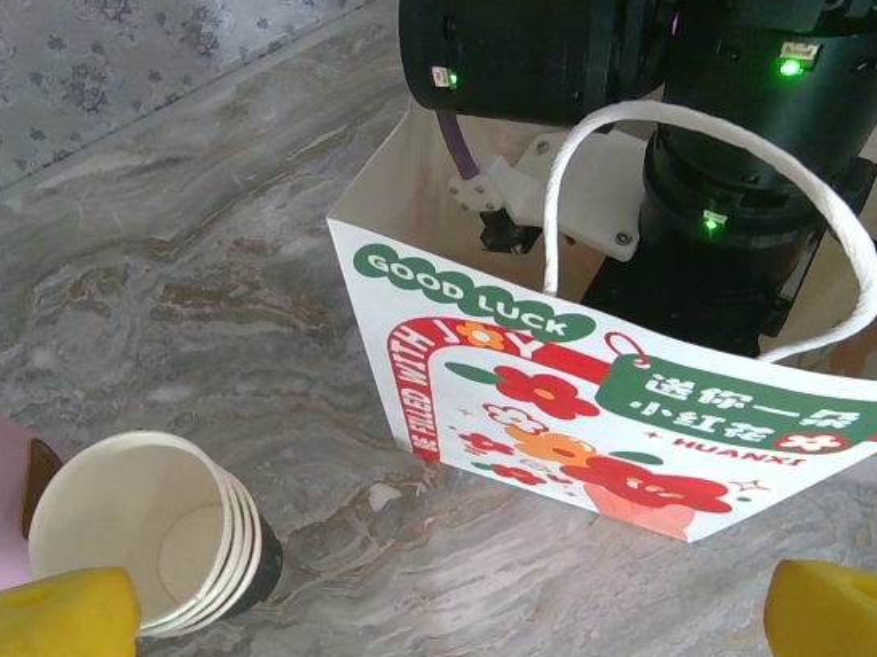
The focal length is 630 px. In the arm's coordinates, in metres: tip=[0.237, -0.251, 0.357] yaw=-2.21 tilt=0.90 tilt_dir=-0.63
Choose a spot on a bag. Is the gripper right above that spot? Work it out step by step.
Bag: at (521, 386)
Spot straight below the gripper: (451, 652)
Gap right in the image ~ 0.032 m
Gap up in the image ~ 0.105 m
Image right, in the arm's axes = (cos(yaw), sin(yaw)) = (cos(-2.21), sin(-2.21)) = (-0.597, -0.803)
Image up, in the arm's axes = (-sin(yaw), cos(yaw)) = (0.803, -0.597)
Move = gap right * image right + gap up * image up = 0.032 * (-0.597, -0.803) + 0.105 * (0.803, -0.597) = (0.065, -0.088) m
Target = tip + move = (0.237, -0.251) + (0.065, -0.088) = (0.302, -0.339) m
Length of the move = sqrt(0.065**2 + (-0.088)**2) = 0.109 m
Lined up (within 0.02 m)? 0.109 >= 0.02, so no
